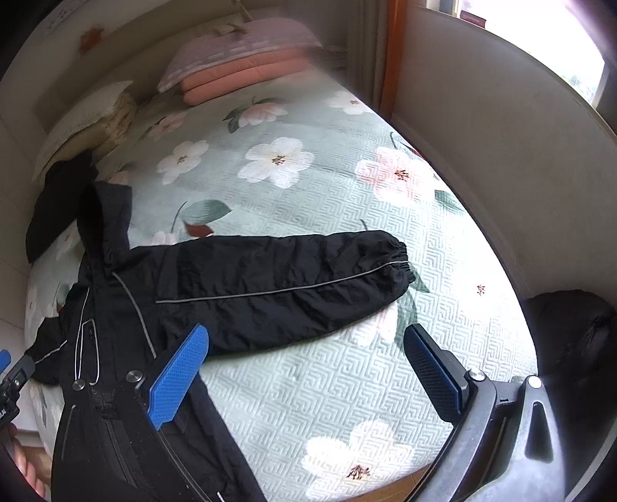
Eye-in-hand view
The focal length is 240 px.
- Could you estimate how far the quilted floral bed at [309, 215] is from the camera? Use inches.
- 20 inches
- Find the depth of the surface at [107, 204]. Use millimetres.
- 450 millimetres
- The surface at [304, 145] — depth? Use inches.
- 24 inches
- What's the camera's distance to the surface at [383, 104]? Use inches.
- 52 inches
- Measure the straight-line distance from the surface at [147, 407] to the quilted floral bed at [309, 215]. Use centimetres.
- 47 centimetres
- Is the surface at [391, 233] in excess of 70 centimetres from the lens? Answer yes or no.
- no
